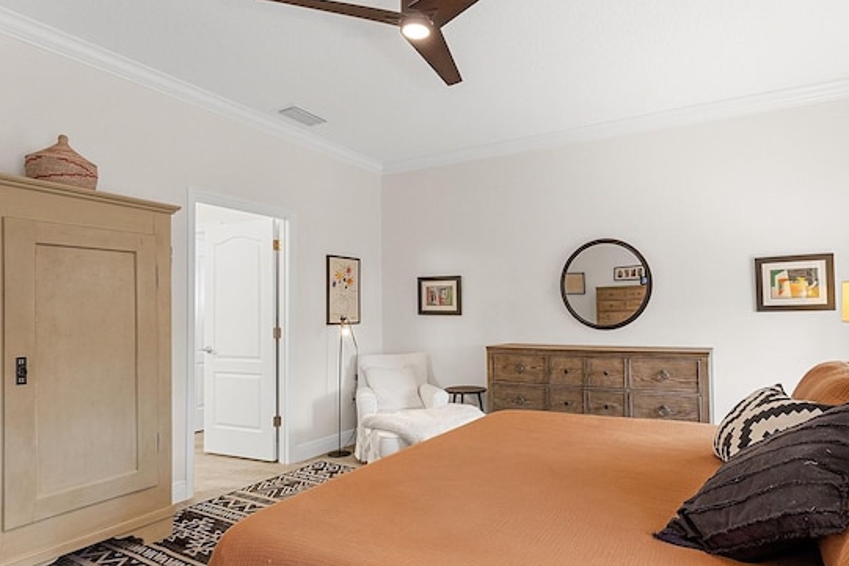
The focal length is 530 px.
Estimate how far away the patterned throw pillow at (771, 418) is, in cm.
170.3
